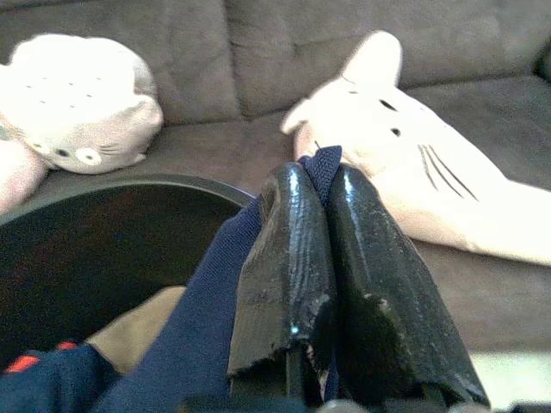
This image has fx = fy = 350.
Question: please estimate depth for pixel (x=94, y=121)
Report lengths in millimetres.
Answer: 641

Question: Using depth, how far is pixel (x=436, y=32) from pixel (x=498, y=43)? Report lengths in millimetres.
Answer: 135

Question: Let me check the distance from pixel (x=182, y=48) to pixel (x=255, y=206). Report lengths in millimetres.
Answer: 798

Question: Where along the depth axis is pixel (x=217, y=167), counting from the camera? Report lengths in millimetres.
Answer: 705

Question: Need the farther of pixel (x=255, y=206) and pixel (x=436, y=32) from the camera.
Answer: pixel (x=436, y=32)

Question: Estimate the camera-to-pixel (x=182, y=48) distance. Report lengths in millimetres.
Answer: 792

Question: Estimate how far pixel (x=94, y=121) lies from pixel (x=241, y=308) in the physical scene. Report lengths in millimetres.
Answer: 689

